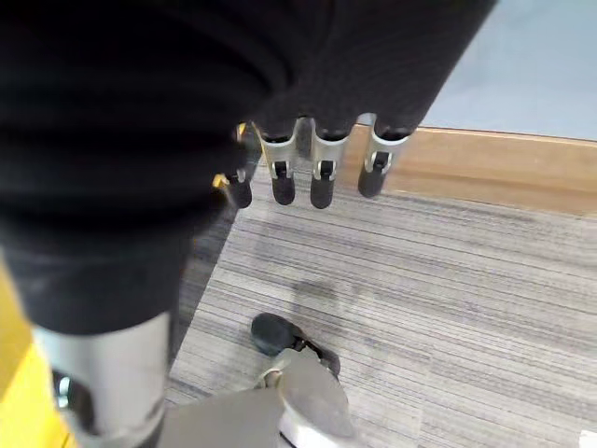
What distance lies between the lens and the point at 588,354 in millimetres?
467

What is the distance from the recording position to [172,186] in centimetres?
5.9

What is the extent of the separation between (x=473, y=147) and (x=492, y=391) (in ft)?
1.294

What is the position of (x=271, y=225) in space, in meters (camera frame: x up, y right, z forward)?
(0.028, -0.027, 0.639)

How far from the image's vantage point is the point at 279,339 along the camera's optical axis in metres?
0.542

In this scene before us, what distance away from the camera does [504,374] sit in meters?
0.480

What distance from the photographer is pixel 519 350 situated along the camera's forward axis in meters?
0.487

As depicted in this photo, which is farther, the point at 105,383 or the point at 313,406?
the point at 313,406

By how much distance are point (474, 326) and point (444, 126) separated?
0.340 meters

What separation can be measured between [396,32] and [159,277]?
7.4 centimetres

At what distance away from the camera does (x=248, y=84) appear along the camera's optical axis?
0.061 m

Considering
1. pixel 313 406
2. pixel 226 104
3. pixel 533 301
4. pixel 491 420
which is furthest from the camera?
pixel 533 301

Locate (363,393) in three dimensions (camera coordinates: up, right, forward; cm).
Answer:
(-26.6, 13.5, 50.7)

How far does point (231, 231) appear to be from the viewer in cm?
66.1

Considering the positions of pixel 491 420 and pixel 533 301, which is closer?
pixel 491 420

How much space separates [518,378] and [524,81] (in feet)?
1.449

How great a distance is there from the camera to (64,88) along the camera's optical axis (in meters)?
0.044

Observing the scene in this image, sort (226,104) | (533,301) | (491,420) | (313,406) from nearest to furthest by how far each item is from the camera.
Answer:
(226,104), (313,406), (491,420), (533,301)

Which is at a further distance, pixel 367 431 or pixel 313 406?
pixel 367 431

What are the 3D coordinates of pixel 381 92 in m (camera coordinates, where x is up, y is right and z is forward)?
(0.040, 0.027, 0.082)

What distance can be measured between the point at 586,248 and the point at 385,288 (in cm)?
35.7

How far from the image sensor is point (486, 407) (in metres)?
0.469

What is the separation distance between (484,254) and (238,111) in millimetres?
620
